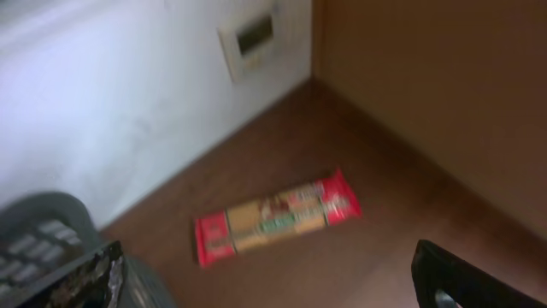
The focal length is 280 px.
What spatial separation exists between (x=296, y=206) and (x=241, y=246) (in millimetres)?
127

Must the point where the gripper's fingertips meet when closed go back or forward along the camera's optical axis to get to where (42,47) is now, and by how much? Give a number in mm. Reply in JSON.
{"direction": "forward", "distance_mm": 221}

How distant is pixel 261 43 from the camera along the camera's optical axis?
0.54 metres

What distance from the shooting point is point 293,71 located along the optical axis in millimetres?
679

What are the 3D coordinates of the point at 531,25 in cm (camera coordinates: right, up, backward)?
(31.4, 15.4, -33.3)

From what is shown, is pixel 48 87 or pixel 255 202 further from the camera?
pixel 255 202

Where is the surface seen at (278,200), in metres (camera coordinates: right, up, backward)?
(0.014, -0.093, -0.545)

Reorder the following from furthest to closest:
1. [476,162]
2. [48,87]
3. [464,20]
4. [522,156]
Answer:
[476,162] → [522,156] → [464,20] → [48,87]

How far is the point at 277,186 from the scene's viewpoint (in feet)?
1.95

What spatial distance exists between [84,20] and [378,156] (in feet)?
1.85

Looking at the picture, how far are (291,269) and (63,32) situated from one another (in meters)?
0.49

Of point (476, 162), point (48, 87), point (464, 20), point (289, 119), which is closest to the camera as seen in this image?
point (48, 87)

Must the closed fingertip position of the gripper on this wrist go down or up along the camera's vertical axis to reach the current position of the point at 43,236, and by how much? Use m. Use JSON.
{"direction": "down", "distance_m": 0.068}

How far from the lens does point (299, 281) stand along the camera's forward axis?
1.627 feet

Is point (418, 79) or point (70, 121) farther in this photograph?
point (418, 79)

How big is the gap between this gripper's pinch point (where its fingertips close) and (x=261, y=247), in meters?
0.46

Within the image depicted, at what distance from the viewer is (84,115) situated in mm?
400

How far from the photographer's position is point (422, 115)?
54.4 centimetres

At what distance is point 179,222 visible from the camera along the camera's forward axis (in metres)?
0.57

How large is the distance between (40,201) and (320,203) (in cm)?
42.0

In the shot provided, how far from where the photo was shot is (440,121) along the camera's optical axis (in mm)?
517

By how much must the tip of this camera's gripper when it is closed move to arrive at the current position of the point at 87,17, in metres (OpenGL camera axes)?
(-0.217, 0.195, -0.230)

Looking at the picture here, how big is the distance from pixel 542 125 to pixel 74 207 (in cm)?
60.9

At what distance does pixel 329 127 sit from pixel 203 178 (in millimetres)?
313

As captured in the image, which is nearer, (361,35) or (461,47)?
(461,47)

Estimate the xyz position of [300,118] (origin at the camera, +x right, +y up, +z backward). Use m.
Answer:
(0.072, 0.085, -0.679)

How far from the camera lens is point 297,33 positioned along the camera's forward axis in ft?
1.96
